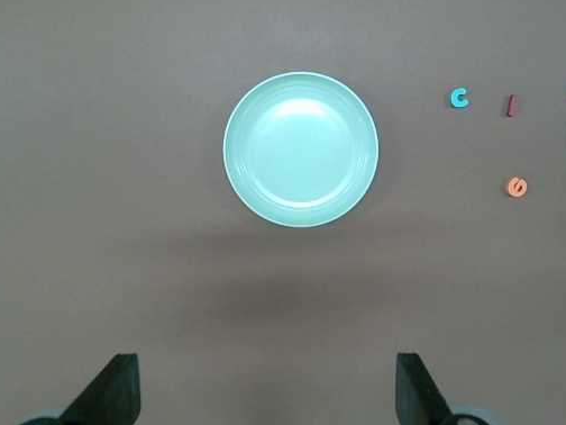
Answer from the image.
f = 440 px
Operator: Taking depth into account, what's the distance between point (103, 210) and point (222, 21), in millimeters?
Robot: approximately 296 millimeters
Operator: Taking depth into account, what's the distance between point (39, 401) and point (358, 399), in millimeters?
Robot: approximately 469 millimeters
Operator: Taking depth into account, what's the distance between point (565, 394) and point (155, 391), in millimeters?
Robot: approximately 605 millimeters
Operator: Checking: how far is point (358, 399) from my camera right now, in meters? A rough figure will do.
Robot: approximately 0.64 meters
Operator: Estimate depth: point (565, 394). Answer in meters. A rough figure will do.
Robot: approximately 0.64 meters
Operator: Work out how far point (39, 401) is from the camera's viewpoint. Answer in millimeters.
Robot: approximately 654 millimeters
